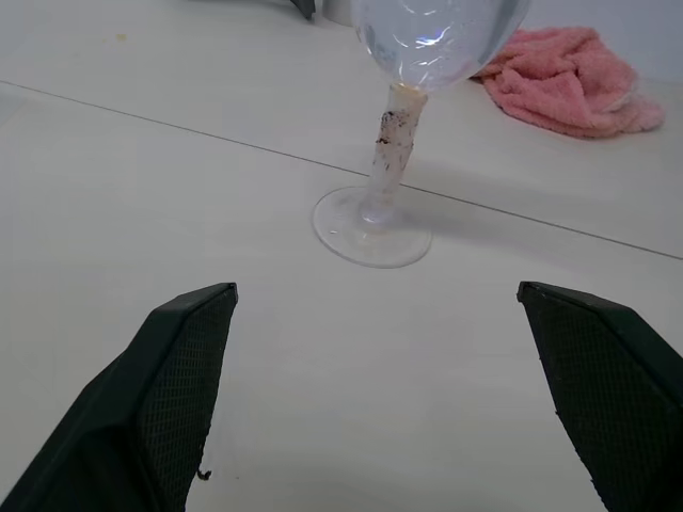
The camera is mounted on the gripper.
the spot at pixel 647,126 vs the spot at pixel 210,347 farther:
spot at pixel 647,126
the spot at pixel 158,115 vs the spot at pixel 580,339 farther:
spot at pixel 158,115
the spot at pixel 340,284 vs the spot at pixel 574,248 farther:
spot at pixel 574,248
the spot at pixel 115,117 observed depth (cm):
29.5
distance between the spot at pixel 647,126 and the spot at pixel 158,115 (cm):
47.6
